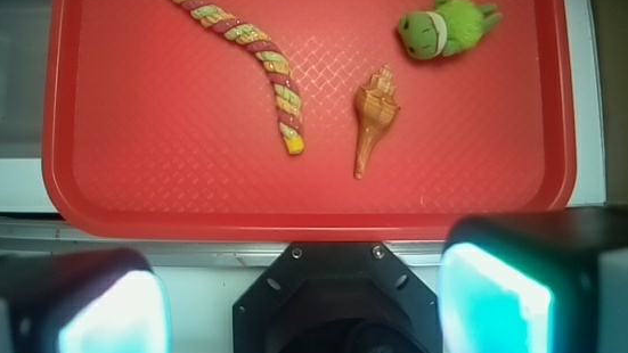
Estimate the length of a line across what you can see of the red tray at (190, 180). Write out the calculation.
True size ~ 40.9 cm
Edges: (49, 52), (568, 52)
Size in the image = 568 - 49 = 519 px
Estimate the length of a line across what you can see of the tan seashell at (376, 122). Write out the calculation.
True size ~ 2.6 cm
Edges: (358, 122), (393, 122)
Size in the image = 393 - 358 = 35 px
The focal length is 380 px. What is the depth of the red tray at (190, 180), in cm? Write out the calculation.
Distance from the camera = focal length * true size / size in the image = 380 * 40.9 / 519 = 29.9 cm
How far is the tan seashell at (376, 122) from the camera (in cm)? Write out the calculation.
Distance from the camera = focal length * true size / size in the image = 380 * 2.6 / 35 = 28.2 cm
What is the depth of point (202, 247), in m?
0.286
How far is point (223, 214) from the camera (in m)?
0.285
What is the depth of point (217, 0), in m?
0.297
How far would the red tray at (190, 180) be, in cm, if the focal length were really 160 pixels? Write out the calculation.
Distance from the camera = focal length * true size / size in the image = 160 * 40.9 / 519 = 12.6 cm
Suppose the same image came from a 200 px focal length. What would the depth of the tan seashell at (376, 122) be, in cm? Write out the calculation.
Distance from the camera = focal length * true size / size in the image = 200 * 2.6 / 35 = 14.9 cm
